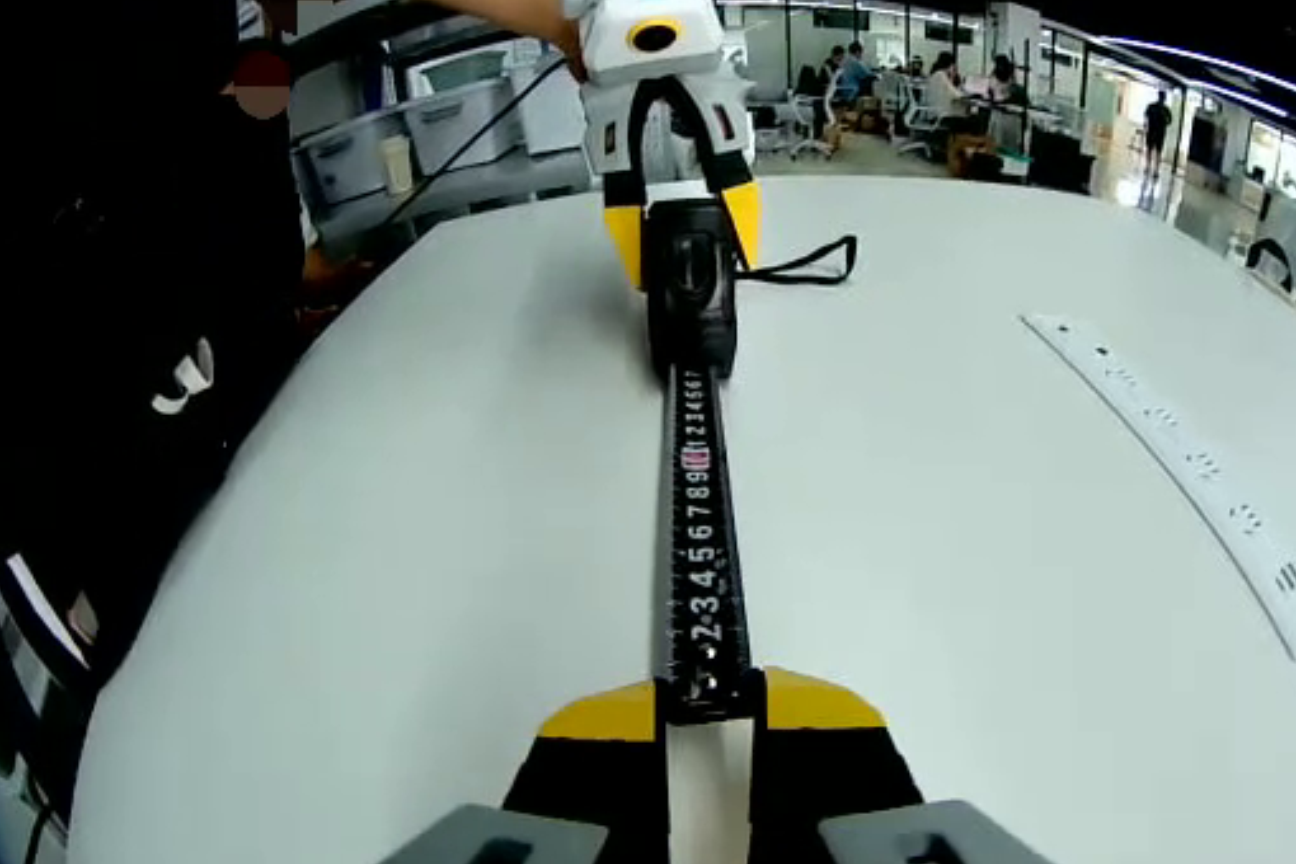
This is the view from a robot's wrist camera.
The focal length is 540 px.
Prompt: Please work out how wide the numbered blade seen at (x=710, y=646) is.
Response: 0.020 m

